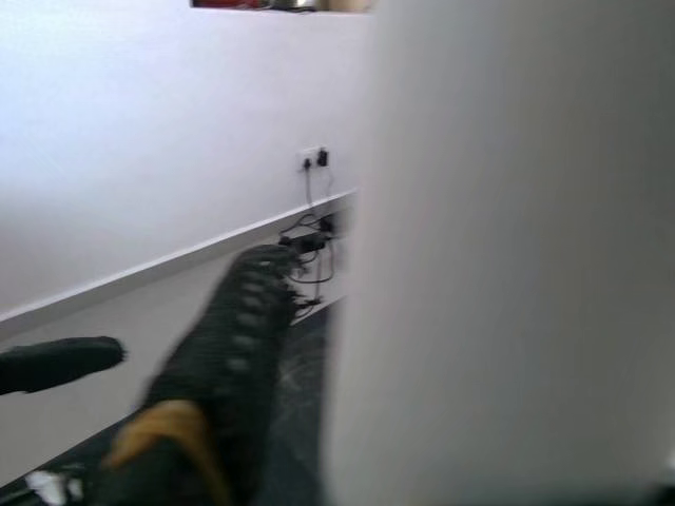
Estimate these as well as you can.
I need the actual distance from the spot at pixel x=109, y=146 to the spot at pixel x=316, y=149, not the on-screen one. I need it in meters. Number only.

0.726

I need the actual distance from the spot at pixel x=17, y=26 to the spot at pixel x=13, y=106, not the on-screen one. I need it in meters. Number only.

0.172

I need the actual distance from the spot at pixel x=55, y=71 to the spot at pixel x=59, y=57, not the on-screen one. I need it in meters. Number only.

0.033

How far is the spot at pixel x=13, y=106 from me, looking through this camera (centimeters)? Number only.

97.5

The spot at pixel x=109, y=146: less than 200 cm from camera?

Yes.

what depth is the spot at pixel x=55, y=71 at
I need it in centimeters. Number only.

99.5

